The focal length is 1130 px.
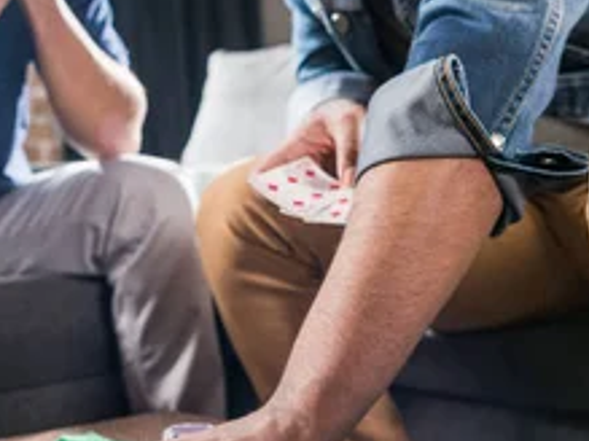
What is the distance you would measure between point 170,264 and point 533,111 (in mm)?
878

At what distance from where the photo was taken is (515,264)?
4.63ft

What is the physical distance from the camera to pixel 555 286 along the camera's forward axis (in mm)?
1440

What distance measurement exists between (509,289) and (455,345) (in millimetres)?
195

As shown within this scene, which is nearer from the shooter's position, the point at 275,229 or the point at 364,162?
the point at 364,162

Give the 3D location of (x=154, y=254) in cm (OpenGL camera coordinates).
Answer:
(-22, -5, -179)

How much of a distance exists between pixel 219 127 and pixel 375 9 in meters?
1.06

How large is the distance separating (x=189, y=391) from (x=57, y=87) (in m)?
0.56

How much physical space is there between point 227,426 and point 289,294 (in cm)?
65

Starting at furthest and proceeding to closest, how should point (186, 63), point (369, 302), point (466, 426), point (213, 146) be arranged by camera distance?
point (186, 63), point (213, 146), point (466, 426), point (369, 302)

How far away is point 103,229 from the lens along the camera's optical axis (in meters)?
1.85

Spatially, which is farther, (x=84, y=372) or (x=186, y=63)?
(x=186, y=63)

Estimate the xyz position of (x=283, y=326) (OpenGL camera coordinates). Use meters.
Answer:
(-0.02, -0.14, -1.55)

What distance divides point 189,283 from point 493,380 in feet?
1.62

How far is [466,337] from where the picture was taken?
1.59 metres

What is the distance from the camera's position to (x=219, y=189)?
1.60 m

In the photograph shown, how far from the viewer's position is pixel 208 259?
1604 millimetres

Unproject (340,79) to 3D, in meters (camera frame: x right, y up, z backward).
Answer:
(0.06, 0.20, -1.64)

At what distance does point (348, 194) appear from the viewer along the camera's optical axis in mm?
1309

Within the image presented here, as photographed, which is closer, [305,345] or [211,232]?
[305,345]

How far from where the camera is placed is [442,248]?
959mm

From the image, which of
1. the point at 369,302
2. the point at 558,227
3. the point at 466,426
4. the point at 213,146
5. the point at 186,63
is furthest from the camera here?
the point at 186,63

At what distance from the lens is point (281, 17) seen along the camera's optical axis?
13.3 feet
